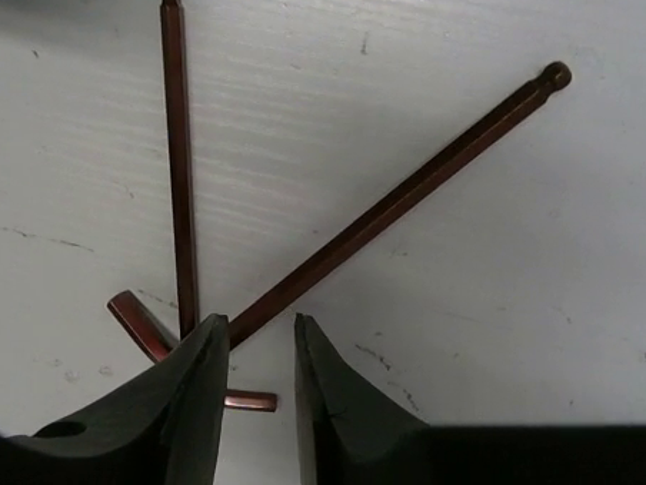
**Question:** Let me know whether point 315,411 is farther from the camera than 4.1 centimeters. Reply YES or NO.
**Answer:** YES

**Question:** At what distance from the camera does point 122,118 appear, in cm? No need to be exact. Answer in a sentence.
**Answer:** Point 122,118 is at a depth of 18 centimeters.

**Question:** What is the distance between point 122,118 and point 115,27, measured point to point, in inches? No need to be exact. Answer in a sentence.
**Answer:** The vector from point 122,118 to point 115,27 has a length of 1 inch.

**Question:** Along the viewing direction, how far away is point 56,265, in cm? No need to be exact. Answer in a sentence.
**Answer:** The distance between the lens and point 56,265 is 19 centimeters.

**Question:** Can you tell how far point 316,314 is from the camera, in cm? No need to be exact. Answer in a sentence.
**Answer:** The depth of point 316,314 is 19 centimeters.

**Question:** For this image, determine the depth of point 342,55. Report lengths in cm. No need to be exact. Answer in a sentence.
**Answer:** Point 342,55 sits 17 centimeters from the camera.

